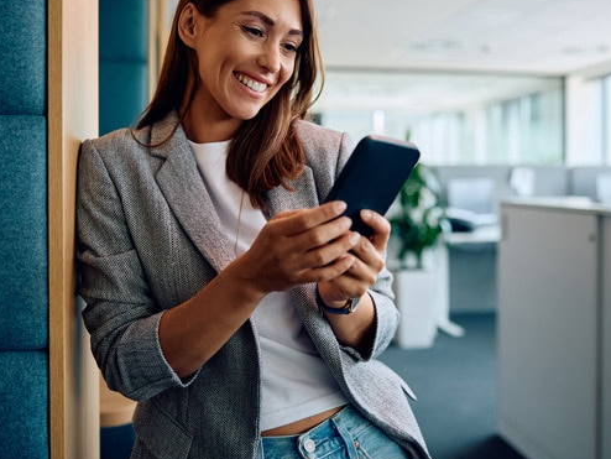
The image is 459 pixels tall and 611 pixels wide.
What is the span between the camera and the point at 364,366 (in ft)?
3.05

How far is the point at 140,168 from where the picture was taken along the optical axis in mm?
842

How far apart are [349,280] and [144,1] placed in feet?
7.03

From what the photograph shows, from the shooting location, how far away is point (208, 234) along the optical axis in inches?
32.5

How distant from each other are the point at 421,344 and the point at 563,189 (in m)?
2.37

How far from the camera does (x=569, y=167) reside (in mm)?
5663

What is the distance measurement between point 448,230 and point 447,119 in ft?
27.7

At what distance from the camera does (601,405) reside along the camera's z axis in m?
2.14

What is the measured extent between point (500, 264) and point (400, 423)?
6.73ft

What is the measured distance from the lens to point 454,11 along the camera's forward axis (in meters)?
5.41

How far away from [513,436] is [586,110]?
23.3 ft

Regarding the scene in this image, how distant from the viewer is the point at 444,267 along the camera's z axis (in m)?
4.93

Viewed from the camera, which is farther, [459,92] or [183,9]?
[459,92]

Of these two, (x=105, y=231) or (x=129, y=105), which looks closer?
(x=105, y=231)

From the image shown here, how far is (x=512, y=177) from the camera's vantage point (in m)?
5.48

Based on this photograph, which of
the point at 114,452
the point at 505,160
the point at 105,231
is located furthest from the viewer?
the point at 505,160

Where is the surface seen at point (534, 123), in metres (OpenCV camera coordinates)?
(3.60, -1.68, 9.34)

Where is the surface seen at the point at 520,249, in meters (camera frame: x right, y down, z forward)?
(0.95, 0.09, 2.64)

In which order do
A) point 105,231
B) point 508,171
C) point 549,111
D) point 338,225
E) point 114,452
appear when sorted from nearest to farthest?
point 338,225, point 105,231, point 114,452, point 508,171, point 549,111

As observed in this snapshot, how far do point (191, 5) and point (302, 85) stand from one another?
222 millimetres

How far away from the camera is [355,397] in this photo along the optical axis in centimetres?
87

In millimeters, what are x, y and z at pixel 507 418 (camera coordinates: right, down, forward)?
(935, 875, 2794)

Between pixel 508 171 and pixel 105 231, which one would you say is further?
pixel 508 171
